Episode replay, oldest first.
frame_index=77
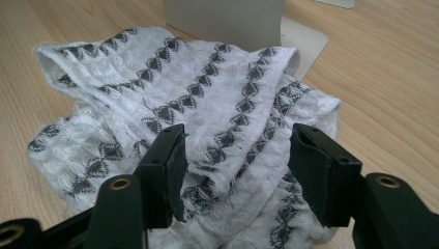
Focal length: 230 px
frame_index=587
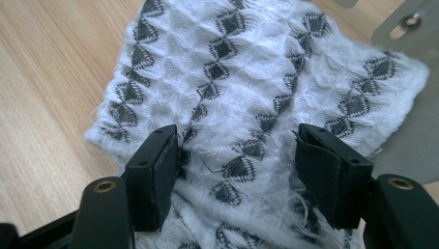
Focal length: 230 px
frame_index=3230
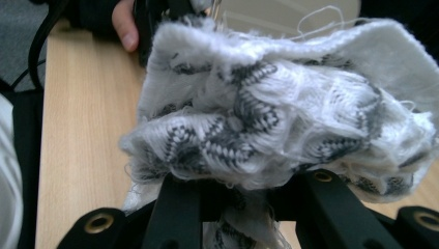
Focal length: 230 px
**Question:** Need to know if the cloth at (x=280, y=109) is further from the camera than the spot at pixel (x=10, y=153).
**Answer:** no

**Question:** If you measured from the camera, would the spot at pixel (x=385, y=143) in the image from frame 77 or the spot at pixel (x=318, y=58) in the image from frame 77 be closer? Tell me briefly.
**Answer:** The closer one is the spot at pixel (x=385, y=143) in the image from frame 77.

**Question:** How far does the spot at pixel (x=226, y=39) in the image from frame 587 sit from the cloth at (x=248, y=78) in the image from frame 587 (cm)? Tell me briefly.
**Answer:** The distance is about 1.9 cm.

